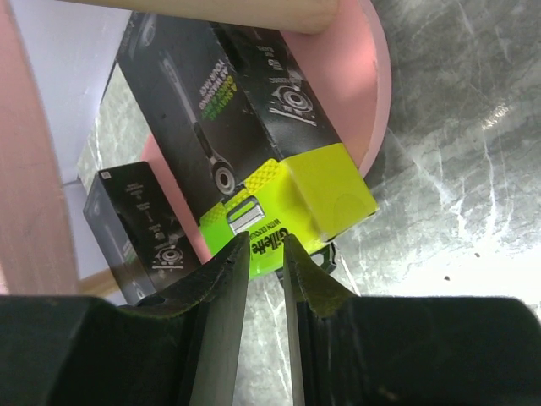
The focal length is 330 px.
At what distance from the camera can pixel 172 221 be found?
350 mm

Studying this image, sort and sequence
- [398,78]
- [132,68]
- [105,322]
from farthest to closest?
[132,68] > [398,78] > [105,322]

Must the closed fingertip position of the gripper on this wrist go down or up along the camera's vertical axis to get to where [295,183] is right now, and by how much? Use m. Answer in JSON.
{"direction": "up", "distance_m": 0.027}

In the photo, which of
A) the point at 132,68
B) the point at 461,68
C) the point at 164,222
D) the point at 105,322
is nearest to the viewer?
the point at 105,322

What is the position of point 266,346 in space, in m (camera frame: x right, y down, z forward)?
(-0.011, 0.157, 0.358)

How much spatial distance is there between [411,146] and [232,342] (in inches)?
5.89

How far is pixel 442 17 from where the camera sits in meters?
0.168

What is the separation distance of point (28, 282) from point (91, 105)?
51.3 cm

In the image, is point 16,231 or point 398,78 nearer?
point 16,231

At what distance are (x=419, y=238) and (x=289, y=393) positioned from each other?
245mm

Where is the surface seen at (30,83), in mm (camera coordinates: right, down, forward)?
(-50, -24, 67)

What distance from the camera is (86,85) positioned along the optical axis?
18.71 inches

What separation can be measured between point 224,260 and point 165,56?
0.478 ft

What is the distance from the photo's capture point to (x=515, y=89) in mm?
156

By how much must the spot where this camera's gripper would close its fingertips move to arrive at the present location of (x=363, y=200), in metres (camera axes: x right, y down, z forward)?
(0.052, -0.019, 0.031)

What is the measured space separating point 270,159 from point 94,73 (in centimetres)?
41.7

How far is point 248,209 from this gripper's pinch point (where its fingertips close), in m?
0.040

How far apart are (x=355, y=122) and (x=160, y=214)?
0.238 metres

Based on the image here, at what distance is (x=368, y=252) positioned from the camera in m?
0.237

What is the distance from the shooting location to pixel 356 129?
185 millimetres

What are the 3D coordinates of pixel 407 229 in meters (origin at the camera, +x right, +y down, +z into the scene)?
(0.084, 0.018, 0.213)

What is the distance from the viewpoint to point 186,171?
0.216m

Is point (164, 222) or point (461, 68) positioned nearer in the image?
point (461, 68)

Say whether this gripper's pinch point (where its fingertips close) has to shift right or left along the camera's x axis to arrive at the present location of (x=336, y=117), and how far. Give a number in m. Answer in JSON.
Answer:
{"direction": "right", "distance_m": 0.039}

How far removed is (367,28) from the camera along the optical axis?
0.168 metres

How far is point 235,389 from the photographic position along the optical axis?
435mm

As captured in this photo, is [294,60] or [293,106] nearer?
[293,106]
